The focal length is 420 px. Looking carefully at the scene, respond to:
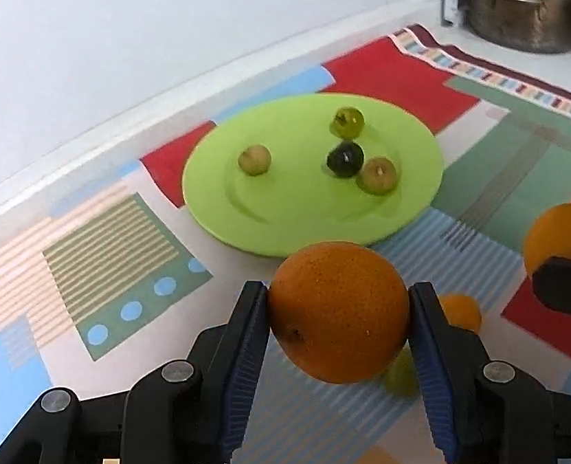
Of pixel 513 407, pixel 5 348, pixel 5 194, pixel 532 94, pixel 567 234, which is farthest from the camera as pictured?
pixel 532 94

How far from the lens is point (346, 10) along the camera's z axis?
48.3 centimetres

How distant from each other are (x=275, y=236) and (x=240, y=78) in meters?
0.21

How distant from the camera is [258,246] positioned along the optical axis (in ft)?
0.95

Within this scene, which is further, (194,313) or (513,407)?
(194,313)

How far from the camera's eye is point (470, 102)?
41.7 cm

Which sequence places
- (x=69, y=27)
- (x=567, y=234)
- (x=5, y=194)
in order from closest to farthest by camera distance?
1. (x=567, y=234)
2. (x=69, y=27)
3. (x=5, y=194)

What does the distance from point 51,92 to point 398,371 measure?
0.34 meters

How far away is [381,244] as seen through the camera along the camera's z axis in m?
0.30

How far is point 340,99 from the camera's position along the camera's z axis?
41.3 cm

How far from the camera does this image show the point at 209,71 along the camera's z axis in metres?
0.41

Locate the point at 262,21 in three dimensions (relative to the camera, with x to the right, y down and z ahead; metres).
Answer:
(-0.030, -0.226, 0.418)

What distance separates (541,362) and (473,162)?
198 millimetres

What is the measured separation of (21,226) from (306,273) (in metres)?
0.34

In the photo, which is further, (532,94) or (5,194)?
(532,94)

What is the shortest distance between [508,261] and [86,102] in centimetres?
37.4

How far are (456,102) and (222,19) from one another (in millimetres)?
266

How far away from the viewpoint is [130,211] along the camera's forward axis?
0.36 metres

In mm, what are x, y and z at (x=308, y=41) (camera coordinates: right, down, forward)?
(24, -225, 464)

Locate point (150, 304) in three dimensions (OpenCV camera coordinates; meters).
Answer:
(-0.096, 0.053, 0.287)

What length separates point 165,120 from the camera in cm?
39.3

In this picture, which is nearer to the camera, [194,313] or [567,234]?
[567,234]

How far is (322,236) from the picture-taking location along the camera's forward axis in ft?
0.96
